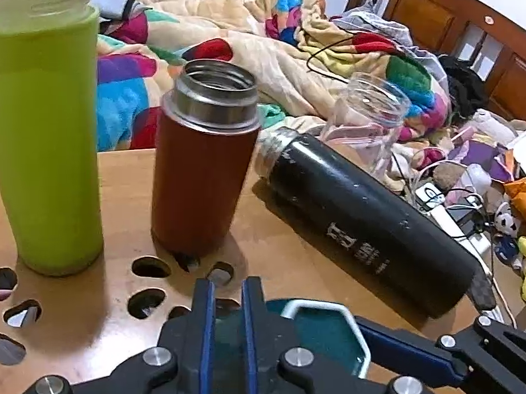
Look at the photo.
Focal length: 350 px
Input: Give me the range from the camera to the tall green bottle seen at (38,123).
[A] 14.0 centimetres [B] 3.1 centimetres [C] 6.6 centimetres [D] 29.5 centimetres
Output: A
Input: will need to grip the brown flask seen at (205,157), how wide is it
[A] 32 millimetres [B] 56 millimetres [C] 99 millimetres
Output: B
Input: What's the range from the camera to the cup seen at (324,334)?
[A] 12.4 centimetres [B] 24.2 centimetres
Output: A
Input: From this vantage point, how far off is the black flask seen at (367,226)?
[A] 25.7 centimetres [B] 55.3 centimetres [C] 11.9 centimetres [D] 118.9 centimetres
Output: A
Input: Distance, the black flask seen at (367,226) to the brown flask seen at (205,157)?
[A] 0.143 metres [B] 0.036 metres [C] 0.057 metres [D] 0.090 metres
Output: A
